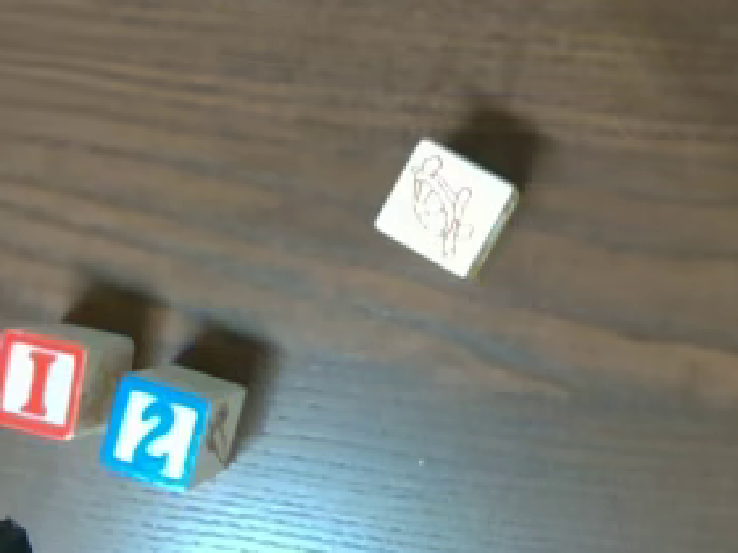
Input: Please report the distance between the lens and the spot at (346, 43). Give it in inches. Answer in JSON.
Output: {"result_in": 11.0}
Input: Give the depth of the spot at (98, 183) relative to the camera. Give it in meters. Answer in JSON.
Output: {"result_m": 0.301}
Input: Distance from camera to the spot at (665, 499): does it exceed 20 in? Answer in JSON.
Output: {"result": false}
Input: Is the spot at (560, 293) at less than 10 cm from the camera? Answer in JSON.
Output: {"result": false}
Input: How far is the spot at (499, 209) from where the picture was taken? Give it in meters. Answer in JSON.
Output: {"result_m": 0.237}
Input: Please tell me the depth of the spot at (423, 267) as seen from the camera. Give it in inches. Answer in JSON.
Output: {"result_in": 10.7}
